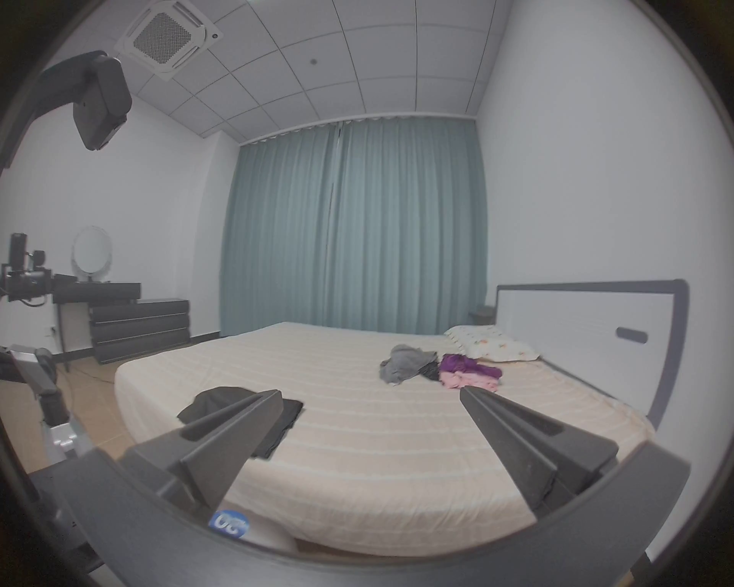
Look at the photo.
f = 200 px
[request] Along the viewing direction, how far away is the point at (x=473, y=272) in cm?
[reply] Approximately 185 cm.
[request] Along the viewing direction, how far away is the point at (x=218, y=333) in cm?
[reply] Approximately 236 cm.
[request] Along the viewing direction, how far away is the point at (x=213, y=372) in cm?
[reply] Approximately 66 cm.
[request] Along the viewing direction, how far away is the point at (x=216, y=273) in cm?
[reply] Approximately 230 cm.
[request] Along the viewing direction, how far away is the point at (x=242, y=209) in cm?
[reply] Approximately 229 cm.
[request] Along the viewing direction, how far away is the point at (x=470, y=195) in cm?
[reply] Approximately 182 cm.
